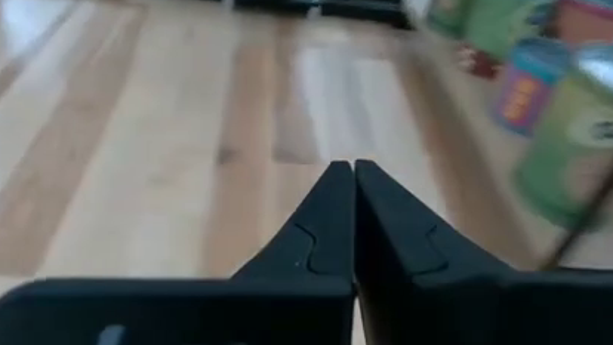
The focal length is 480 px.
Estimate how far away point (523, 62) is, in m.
0.365
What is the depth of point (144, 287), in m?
0.035
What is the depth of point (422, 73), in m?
0.538
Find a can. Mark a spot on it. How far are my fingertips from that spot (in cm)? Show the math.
Where the fingertips would meet: pixel (346, 184), depth ~ 10.9 cm
Can: pixel (539, 61), depth ~ 36.2 cm
Forward = object depth - fingertip depth = 36.2 - 10.9 = 25.3 cm
Right of the fingertips ~ 17.1 cm
Down from the fingertips ~ -5.0 cm
Total distance = sqrt(forward**2 + right**2 + down**2) = sqrt(25.3**2 + 17.1**2 + (-5.0)**2) = 30.9 cm
